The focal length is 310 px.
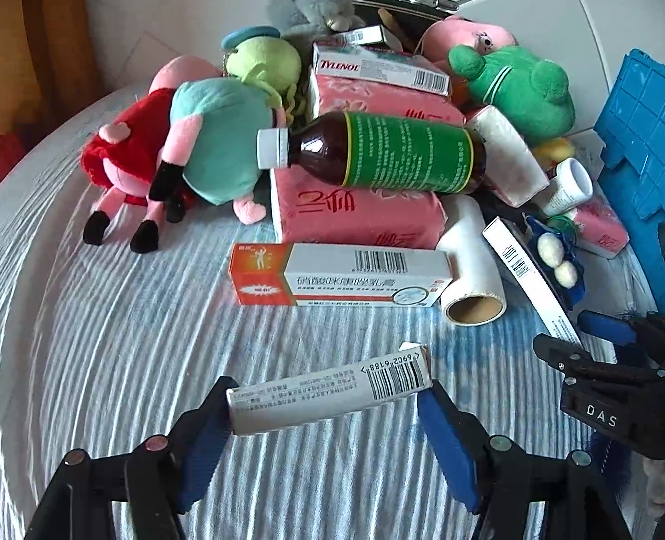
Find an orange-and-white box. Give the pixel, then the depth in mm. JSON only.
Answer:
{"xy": [342, 275], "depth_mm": 172}

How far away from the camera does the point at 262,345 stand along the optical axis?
172 mm

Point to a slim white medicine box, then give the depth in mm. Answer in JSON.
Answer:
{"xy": [307, 407], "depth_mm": 92}

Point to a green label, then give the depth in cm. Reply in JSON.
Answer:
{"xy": [402, 153], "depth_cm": 16.7}

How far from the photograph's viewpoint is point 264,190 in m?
0.247

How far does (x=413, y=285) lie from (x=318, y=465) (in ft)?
0.383

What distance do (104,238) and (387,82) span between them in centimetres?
26.8

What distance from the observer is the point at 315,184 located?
188 millimetres

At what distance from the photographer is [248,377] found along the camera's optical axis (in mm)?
159

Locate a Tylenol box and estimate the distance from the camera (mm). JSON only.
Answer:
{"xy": [377, 68], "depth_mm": 205}

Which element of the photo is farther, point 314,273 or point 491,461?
point 314,273

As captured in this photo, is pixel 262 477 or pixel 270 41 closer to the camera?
pixel 262 477

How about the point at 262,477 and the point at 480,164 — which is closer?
the point at 262,477

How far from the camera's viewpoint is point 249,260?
0.561ft

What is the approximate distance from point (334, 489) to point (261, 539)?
0.048m

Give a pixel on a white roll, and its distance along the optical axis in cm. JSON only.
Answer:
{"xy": [471, 265], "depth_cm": 17.6}

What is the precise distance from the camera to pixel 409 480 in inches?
5.15

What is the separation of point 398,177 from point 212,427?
0.161m

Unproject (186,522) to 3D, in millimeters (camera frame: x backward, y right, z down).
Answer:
(-103, -76, 128)

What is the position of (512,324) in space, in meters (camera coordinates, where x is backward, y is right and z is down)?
(-0.199, 0.135, 0.037)

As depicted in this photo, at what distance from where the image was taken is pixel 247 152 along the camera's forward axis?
0.719ft

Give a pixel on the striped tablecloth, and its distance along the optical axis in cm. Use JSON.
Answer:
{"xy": [78, 364], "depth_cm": 14.4}

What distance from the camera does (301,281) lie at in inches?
6.87
